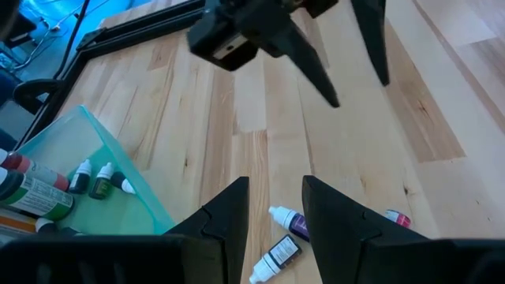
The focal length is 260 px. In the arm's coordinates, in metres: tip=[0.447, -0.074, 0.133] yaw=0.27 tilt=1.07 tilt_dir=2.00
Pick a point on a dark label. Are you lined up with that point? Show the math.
Dark label: at (274, 255)
Spot straight below the gripper: (312, 267)
Error right in the image ≈ -0.028 m
Error up in the image ≈ 0.007 m
Image right, in the arm's axes = (cos(yaw), sin(yaw)) = (cos(0.27), sin(0.27)) = (0.964, 0.267)
Image up, in the arm's axes = (-sin(yaw), cos(yaw)) = (-0.267, 0.964)
Move = error right * image right + error up * image up = -0.028 * (0.964, 0.267) + 0.007 * (-0.267, 0.964) = (-0.029, -0.001) m
New position = tip + move = (0.447, -0.074) + (-0.029, -0.001) = (0.418, -0.075) m
Distance to move = sqrt((-0.029)^2 + (-0.001)^2) = 0.029 m
Lined up (within 0.02 m)? 0.029 >= 0.02, so no
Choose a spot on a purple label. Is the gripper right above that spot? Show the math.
Purple label: at (289, 222)
Spot straight below the gripper: (312, 267)
Error right in the image ≈ -0.013 m
Error up in the image ≈ 0.033 m
Image right, in the arm's axes = (cos(yaw), sin(yaw)) = (cos(0.27), sin(0.27)) = (0.964, 0.267)
Image up, in the arm's axes = (-sin(yaw), cos(yaw)) = (-0.267, 0.964)
Move = error right * image right + error up * image up = -0.013 * (0.964, 0.267) + 0.033 * (-0.267, 0.964) = (-0.021, 0.028) m
New position = tip + move = (0.447, -0.074) + (-0.021, 0.028) = (0.426, -0.046) m
Distance to move = sqrt((-0.021)^2 + 0.028^2) = 0.035 m
Lined up (within 0.02 m)? 0.035 >= 0.02, so no
